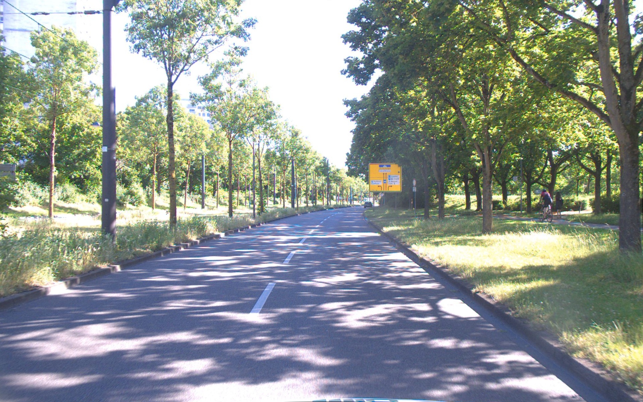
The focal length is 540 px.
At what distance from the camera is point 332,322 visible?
22.5 ft

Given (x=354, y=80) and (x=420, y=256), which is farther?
(x=354, y=80)

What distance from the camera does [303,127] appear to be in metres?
51.0

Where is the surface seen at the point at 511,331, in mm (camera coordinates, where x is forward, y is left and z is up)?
(6475, -2218, -1520)

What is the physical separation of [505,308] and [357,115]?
23.7 m

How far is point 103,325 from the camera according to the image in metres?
6.44

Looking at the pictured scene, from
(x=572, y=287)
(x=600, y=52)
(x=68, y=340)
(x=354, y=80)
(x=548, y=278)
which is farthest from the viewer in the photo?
(x=354, y=80)

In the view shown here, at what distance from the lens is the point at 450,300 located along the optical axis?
838cm

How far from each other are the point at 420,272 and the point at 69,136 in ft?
152

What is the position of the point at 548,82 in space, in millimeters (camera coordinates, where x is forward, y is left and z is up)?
(14053, -5750, 2858)

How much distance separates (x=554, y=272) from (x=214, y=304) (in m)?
6.08

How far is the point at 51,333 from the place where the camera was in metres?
6.08

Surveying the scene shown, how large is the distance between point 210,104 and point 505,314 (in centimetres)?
2518

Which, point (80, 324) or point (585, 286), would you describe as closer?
point (80, 324)

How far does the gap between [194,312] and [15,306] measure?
249cm

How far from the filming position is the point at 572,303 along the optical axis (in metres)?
6.92

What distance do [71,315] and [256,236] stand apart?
49.3 feet

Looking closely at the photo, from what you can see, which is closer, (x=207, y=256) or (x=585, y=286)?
(x=585, y=286)

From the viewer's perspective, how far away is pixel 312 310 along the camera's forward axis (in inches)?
294

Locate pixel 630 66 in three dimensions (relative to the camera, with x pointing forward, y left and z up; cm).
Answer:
(1102, -618, 255)

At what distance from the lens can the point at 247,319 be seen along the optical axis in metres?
6.93

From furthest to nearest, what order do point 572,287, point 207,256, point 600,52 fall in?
point 207,256 → point 600,52 → point 572,287

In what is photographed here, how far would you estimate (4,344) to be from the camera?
18.3 feet
